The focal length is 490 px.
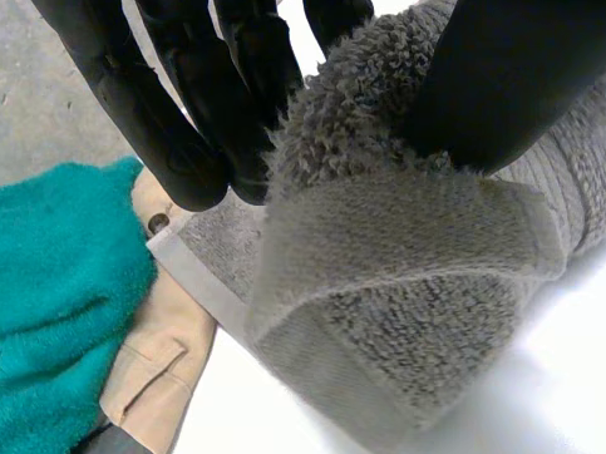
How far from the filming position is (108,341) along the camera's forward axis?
31.3cm

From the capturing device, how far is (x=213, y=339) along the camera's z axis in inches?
12.08

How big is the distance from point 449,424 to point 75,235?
0.271 metres

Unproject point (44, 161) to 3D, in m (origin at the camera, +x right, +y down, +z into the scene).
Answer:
(-0.308, -0.079, 0.590)

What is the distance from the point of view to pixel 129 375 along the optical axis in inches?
11.51

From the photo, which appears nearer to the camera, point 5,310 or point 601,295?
point 601,295

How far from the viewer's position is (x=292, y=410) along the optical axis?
0.250 meters

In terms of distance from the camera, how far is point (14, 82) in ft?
1.785

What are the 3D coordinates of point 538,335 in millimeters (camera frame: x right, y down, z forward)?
(90, 42, 187)

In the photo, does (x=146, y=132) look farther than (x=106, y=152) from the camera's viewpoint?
No

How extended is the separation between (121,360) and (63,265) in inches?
3.00

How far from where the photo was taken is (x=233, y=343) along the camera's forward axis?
29.6cm

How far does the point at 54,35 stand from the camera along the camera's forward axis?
21.75 inches

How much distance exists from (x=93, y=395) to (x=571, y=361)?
0.859ft

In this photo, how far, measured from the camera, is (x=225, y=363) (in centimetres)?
29.0

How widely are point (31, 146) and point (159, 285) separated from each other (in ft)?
1.180

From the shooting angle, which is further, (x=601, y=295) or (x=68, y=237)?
(x=68, y=237)

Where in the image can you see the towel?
(414, 282)
